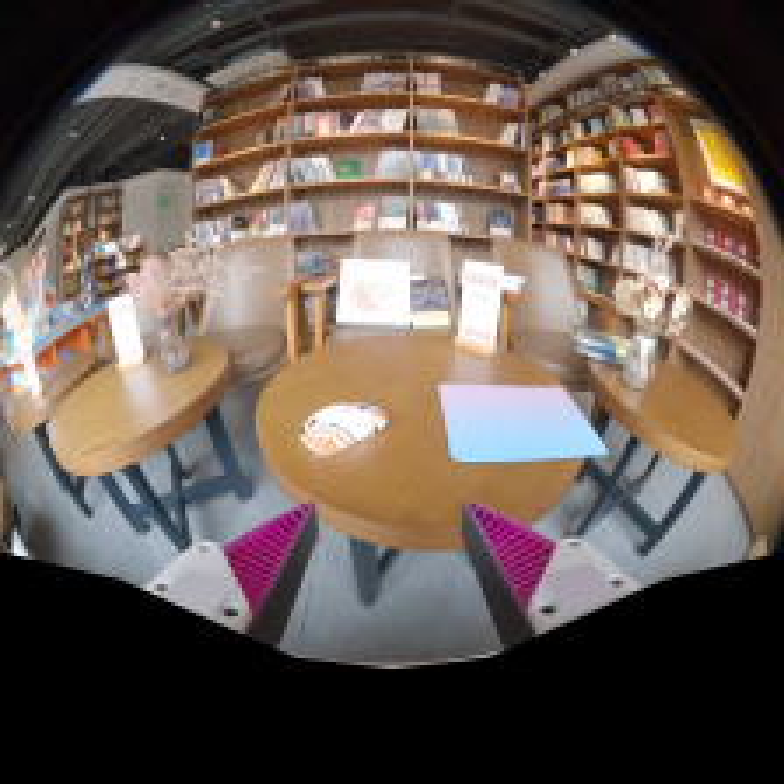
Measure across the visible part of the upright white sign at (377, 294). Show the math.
Actual size: about 28.0 cm
Opposite edges: (337, 294), (407, 294)
Size in the image = 407 - 337 = 70 px
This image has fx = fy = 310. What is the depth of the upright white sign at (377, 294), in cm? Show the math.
Depth = focal length * actual size / size in the image = 310 * 28.0 / 70 = 124.0 cm
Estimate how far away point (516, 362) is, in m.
0.673
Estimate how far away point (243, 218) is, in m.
1.854
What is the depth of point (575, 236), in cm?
245.1
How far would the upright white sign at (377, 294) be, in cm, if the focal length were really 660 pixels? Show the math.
Depth = focal length * actual size / size in the image = 660 * 28.0 / 70 = 264.0 cm
